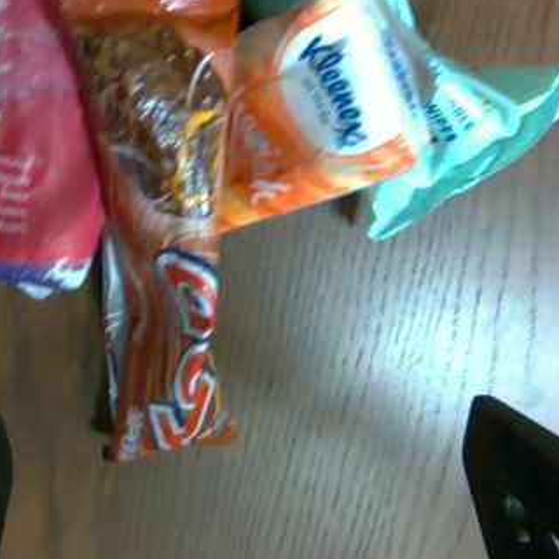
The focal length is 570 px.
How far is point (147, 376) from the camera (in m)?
0.188
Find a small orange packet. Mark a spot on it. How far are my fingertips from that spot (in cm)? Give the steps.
Where the fingertips would meet: pixel (224, 455), depth ≈ 9.5 cm
Small orange packet: pixel (332, 77), depth ≈ 14.5 cm
Ahead = object depth - fingertip depth = 14.5 - 9.5 = 5.0 cm
Right of the fingertips ≈ 2.8 cm
Down from the fingertips ≈ -7.8 cm
Distance = √(ahead² + right² + down²) = √(5.0² + 2.8² + (-7.8)²) = 9.7 cm
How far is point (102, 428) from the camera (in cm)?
22.0
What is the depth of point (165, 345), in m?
0.179
